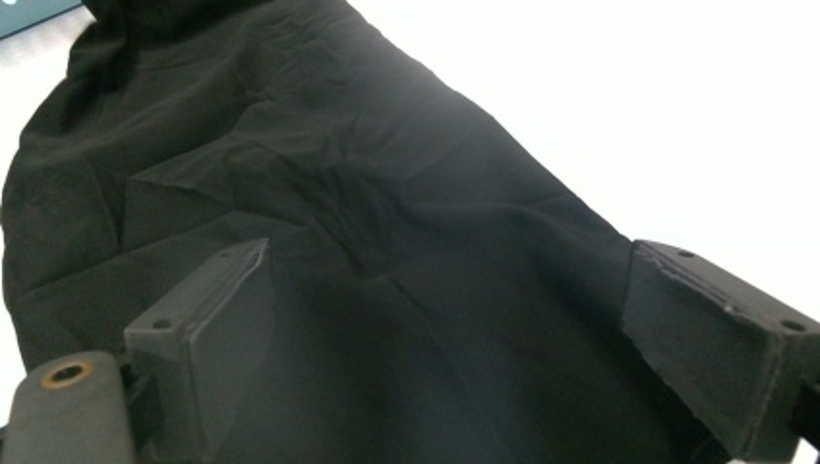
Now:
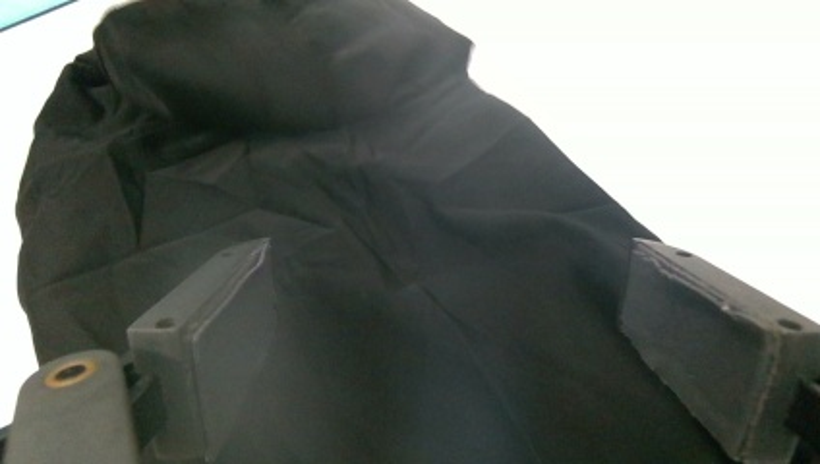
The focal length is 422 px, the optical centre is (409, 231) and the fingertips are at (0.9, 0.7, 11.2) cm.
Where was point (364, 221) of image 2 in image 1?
[336, 218]
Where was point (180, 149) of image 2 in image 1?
[161, 156]
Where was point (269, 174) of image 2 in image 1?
[246, 178]
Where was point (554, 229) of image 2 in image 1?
[514, 219]
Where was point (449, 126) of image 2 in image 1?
[417, 127]
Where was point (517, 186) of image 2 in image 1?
[480, 182]
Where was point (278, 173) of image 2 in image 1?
[255, 177]
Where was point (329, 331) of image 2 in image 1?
[302, 324]
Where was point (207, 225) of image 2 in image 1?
[188, 226]
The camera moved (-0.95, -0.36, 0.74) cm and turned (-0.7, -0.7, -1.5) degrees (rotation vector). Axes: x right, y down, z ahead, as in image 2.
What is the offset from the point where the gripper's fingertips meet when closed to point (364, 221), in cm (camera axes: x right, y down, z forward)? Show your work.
In image 1: (336, 218)
Lens distortion: small
With the camera's turn undone = (336, 218) rotated by (0.7, 0.7, 1.5) degrees = (342, 211)
Disparity in x = 342 - 364 = -22 px
Pixels from centre = 342 - 409 = -67 px
Depth = (focal length * move right - pixels from centre * move ahead) / disparity = (422 * (-0.95) - (-67) * 0.74) / (-22) = (-400.9 - (-49.58)) / (-22) = -351.32 / (-22) = 16.0 cm
Right of the camera = (x - centre x) * depth / focal length = (364 - 409) * 16.0 / 422 = -1.7 cm
Down from the camera = (y - centre y) * depth / focal length = (221 - 231) * 16.0 / 422 = -0.4 cm
Offset = (right, down, depth) - fingertips = (-1.7, -0.4, 16.0) - (0.9, 0.7, 11.2) = (-2.6, -1.1, 4.8) cm
Is that point where the fingertips would close? no
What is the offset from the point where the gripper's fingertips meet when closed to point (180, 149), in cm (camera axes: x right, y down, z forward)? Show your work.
In image 1: (161, 156)
Lens distortion: small
With the camera's turn undone = (161, 156) rotated by (0.7, 0.7, 1.5) degrees = (169, 145)
Disparity in x = 169 - 180 = -11 px
Pixels from centre = 169 - 409 = -240 px
Depth = (focal length * move right - pixels from centre * move ahead) / disparity = (422 * (-0.95) - (-240) * 0.74) / (-11) = (-400.9 - (-177.6)) / (-11) = -223.3 / (-11) = 20.3 cm
Right of the camera = (x - centre x) * depth / focal length = (180 - 409) * 20.3 / 422 = -11.0 cm
Down from the camera = (y - centre y) * depth / focal length = (149 - 231) * 20.3 / 422 = -3.9 cm
Offset = (right, down, depth) - fingertips = (-11.0, -3.9, 20.3) - (0.9, 0.7, 11.2) = (-11.9, -4.6, 9.1) cm
Is that point where the fingertips would close? no
